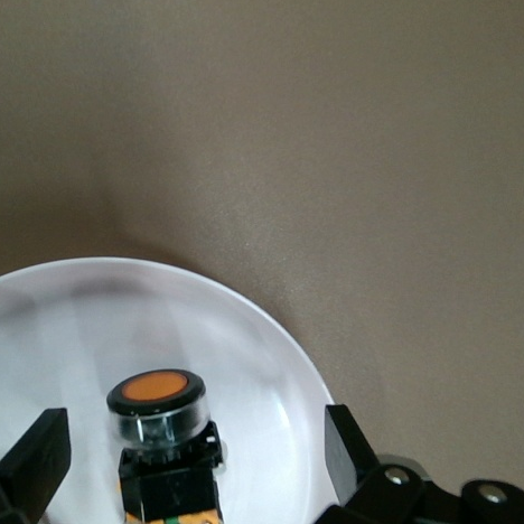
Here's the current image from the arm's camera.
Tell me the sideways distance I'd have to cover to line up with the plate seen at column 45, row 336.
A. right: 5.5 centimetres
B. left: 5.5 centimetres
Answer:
B
